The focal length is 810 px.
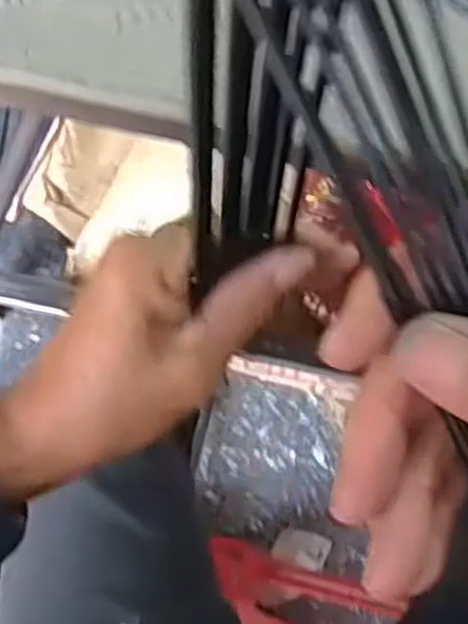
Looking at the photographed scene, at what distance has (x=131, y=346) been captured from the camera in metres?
0.275

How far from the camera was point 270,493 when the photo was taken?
114.6 cm

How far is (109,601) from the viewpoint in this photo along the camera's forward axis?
21.25 inches

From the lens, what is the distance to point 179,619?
56.2cm

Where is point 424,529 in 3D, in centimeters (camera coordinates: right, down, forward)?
(4.3, 4.8, 18.3)

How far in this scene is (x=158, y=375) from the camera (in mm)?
279

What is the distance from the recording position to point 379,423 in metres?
0.179

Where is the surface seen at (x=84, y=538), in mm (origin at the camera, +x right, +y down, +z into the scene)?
(-90, 140, 554)

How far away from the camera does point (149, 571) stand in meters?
0.553

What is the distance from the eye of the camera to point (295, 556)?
3.690 ft

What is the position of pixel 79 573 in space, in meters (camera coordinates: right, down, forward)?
(-0.092, 0.159, 0.548)

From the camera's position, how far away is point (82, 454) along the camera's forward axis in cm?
28.6
